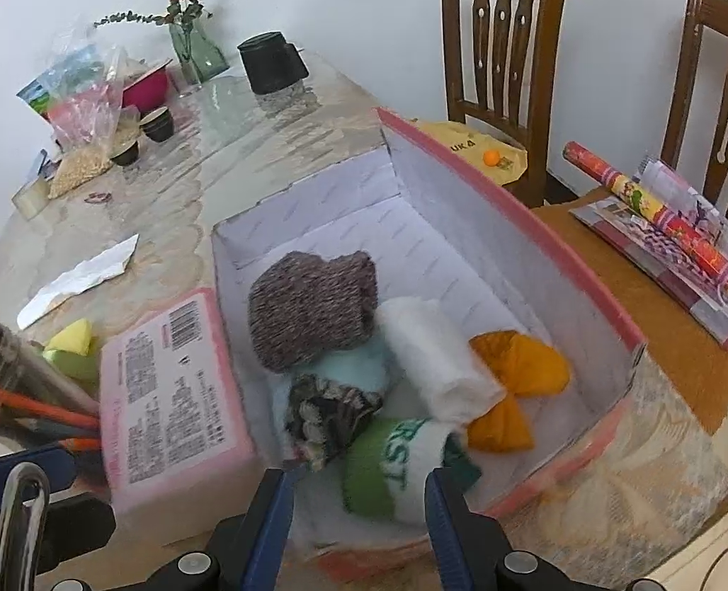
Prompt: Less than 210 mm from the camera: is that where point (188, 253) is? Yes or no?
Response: no

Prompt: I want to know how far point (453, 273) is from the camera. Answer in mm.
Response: 303 mm

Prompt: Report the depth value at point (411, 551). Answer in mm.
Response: 157 mm

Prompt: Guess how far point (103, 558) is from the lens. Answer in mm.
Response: 212 mm

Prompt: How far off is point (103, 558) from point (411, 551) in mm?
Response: 215 mm

